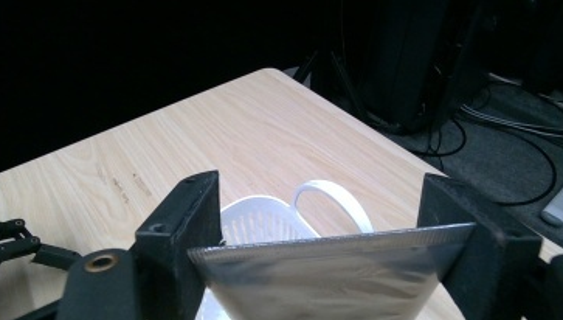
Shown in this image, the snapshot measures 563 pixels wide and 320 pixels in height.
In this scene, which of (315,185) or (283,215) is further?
(283,215)

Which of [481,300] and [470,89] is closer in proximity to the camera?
[481,300]

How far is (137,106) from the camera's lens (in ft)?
3.577

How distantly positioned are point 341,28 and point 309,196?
4.087ft

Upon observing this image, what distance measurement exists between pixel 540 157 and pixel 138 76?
1637mm

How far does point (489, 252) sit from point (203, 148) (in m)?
0.440

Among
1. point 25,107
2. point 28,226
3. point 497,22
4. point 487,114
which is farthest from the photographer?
point 487,114

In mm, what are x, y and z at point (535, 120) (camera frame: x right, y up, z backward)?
(1241, 193, -1620)

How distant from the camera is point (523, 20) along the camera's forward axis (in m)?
1.693

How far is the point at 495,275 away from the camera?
0.066 m

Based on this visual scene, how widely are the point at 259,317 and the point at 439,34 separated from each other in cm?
133.6

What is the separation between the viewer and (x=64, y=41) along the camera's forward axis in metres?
0.873

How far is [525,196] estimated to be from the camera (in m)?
1.297

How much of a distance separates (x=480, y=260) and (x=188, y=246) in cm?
6.3

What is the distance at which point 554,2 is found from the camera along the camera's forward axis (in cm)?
155.8

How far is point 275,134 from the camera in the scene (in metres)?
0.500

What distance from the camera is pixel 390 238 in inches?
2.77

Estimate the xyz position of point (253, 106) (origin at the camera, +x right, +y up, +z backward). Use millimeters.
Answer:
(-45, 87, -553)

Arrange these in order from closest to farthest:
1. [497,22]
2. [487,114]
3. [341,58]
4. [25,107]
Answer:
1. [25,107]
2. [497,22]
3. [341,58]
4. [487,114]

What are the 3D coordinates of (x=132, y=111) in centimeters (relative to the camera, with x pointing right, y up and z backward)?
(-47.6, 15.6, -108.7)

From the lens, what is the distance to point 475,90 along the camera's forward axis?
1.678 m

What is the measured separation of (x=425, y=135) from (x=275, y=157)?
51.15 inches

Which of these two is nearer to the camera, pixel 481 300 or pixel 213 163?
pixel 481 300
